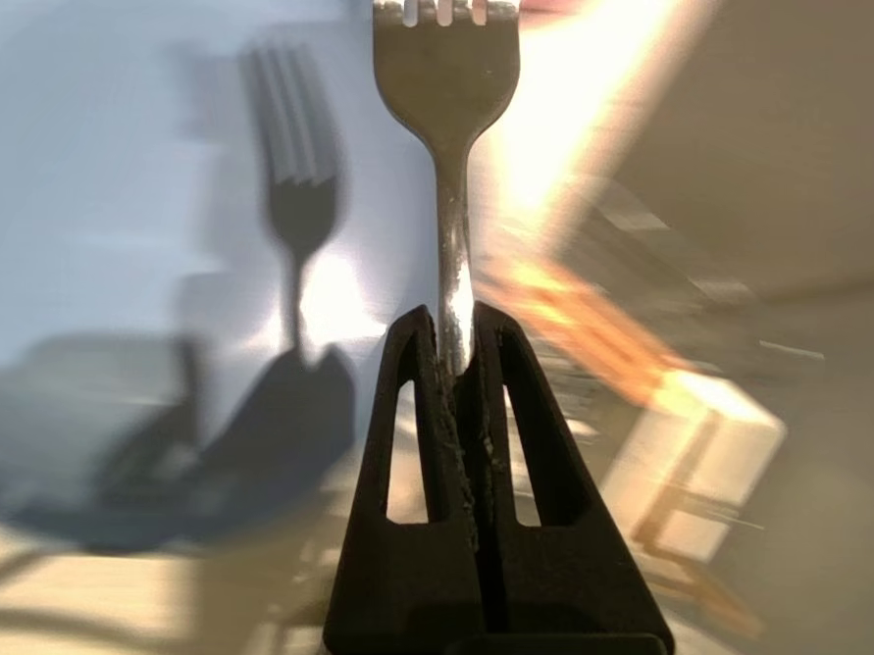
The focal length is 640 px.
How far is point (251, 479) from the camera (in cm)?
21.7
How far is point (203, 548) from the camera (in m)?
0.213
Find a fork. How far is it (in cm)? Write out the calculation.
Location: (282, 79)
Edge pixels: (266, 201), (337, 189)
Size in the image = sqrt((337 - 266)^2 + (201 - 189)^2) = 72 px
True size: about 2.5 cm
Depth = focal length * true size / size in the image = 640 * 2.5 / 72 = 22.2 cm
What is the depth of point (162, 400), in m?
0.209
